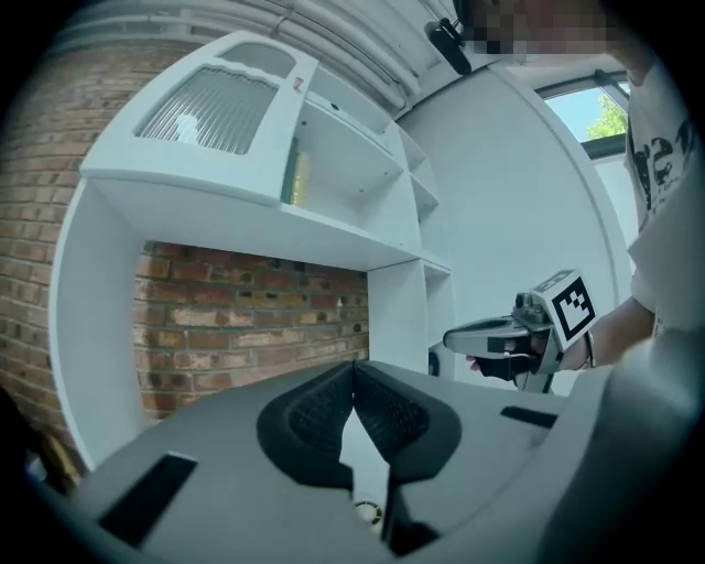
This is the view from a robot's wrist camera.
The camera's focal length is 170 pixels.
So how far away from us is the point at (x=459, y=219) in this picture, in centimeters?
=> about 72.4 cm
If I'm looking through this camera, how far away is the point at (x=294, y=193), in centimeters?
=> about 34.2 cm
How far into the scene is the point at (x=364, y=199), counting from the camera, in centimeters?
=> about 68.6 cm
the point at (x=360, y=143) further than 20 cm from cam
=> yes
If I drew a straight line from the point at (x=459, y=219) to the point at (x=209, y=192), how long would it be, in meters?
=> about 0.933 m
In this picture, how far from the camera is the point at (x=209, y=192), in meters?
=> about 0.164 m
